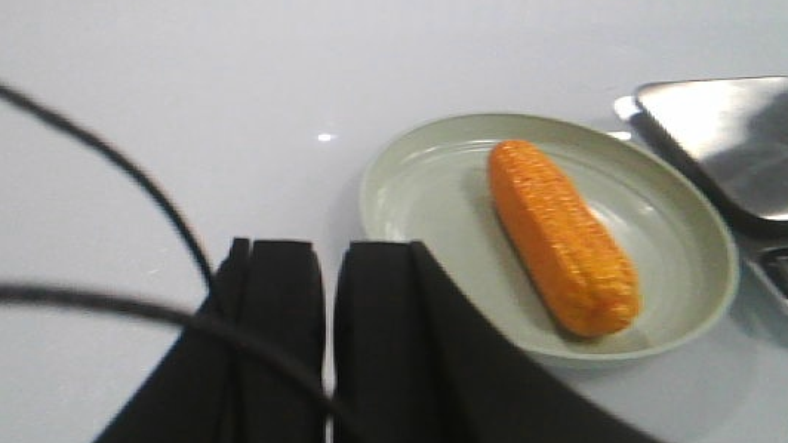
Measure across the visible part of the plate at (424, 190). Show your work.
Actual span ≈ 19.9 cm
Opposite edges: (419, 127), (700, 333)
Span in pixels = √((700 - 419)² + (333 - 127)²) = 348 px
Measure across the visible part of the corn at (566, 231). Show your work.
Actual span ≈ 4.3 cm
Opposite edges: (524, 263), (592, 213)
Span in pixels = √((592 - 524)² + (263 - 213)²) = 84 px
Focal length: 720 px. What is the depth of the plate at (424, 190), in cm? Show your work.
Depth = focal length · actual span / span in pixels = 720 · 19.9 / 348 = 41.2 cm
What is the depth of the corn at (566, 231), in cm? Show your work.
Depth = focal length · actual span / span in pixels = 720 · 4.3 / 84 = 36.9 cm
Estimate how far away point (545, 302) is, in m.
0.38
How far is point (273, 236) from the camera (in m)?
0.43
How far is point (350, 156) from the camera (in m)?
0.50
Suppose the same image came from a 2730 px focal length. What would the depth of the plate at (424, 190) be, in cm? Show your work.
Depth = focal length · actual span / span in pixels = 2730 · 19.9 / 348 = 156.1 cm
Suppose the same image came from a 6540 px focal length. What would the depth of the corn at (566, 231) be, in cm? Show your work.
Depth = focal length · actual span / span in pixels = 6540 · 4.3 / 84 = 334.8 cm
